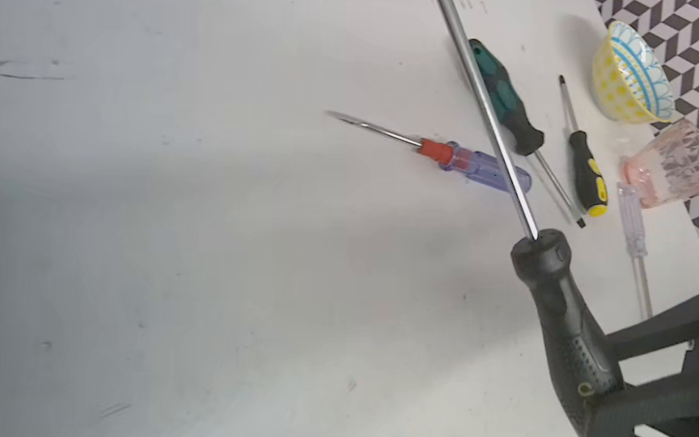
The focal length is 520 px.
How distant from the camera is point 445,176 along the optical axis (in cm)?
37.8

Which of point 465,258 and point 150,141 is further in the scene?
point 465,258

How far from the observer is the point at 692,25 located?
1.963ft

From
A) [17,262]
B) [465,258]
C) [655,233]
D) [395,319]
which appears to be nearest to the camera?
[17,262]

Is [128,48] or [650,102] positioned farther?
[650,102]

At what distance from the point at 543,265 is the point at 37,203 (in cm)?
20.6

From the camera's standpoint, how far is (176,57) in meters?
0.305

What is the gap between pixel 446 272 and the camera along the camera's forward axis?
34.6cm

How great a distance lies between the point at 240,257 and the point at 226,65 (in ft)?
0.355

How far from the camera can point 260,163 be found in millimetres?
306

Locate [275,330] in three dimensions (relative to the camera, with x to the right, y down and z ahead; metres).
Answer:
(-0.032, 0.052, 0.278)

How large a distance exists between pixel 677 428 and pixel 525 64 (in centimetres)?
39.5

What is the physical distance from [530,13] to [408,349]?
1.354ft

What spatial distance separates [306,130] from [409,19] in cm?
16.1

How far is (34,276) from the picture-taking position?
0.240 m

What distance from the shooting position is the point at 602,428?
0.174 m

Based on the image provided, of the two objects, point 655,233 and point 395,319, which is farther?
point 655,233

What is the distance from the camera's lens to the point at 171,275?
26.4 cm

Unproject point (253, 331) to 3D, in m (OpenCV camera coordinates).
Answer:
(-0.041, 0.050, 0.272)

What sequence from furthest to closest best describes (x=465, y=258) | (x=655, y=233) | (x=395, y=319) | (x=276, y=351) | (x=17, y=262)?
1. (x=655, y=233)
2. (x=465, y=258)
3. (x=395, y=319)
4. (x=276, y=351)
5. (x=17, y=262)

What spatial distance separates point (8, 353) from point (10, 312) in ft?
0.045

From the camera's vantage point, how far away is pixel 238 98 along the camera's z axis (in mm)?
314

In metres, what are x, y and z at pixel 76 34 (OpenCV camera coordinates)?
(-0.125, -0.084, 0.283)
